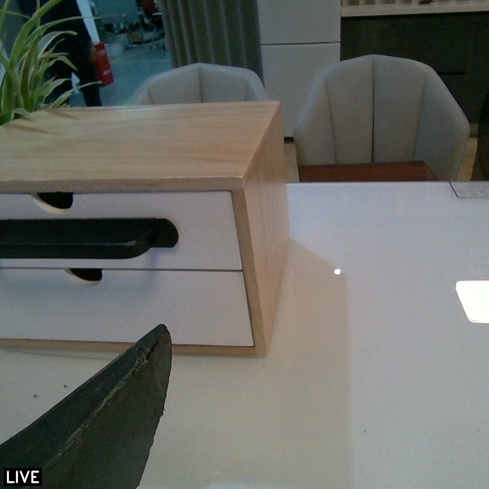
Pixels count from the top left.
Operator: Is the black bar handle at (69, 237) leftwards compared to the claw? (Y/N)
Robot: Y.
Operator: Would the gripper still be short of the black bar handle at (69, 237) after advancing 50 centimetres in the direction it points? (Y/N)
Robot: N.
